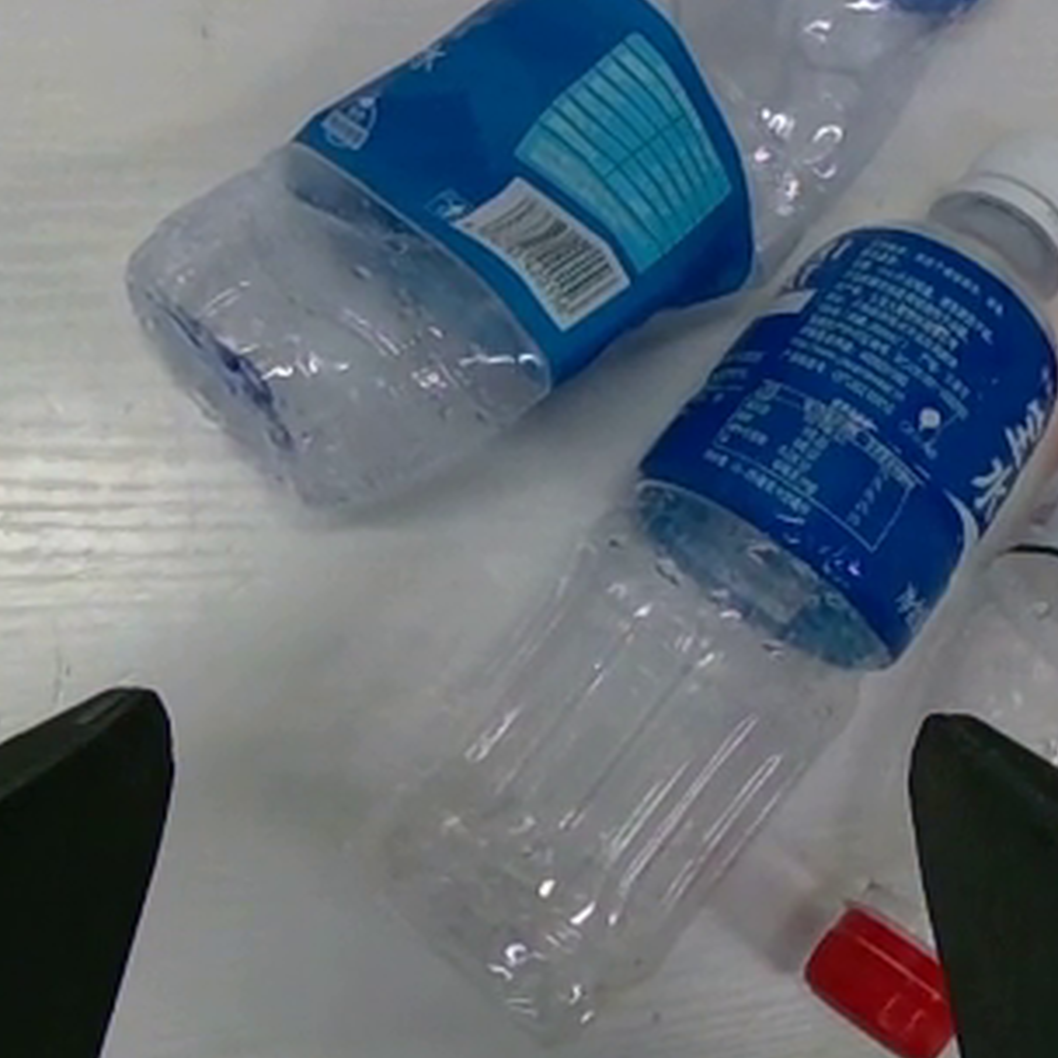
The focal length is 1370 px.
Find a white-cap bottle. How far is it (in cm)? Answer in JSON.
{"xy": [809, 506], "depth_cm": 24.8}
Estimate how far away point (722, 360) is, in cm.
27.5
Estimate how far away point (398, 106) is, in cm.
25.1
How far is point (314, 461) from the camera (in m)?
0.231
